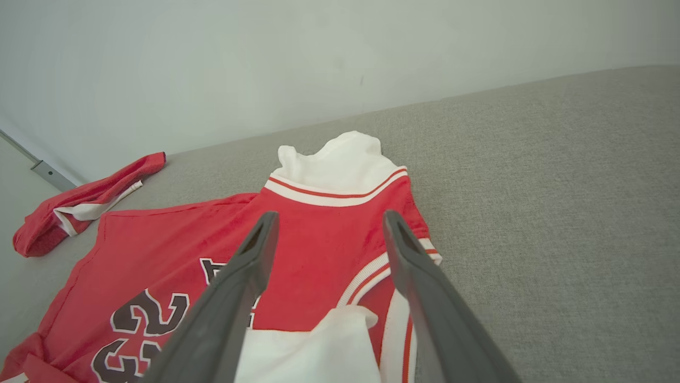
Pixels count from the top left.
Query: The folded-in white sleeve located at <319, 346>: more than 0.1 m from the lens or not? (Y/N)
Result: Y
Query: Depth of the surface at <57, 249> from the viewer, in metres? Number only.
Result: 0.384
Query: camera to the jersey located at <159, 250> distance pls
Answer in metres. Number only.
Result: 0.282
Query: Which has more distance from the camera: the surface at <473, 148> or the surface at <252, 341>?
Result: surface at <473, 148>
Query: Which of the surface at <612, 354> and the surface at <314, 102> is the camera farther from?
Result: surface at <314, 102>
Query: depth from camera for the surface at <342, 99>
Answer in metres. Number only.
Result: 0.533
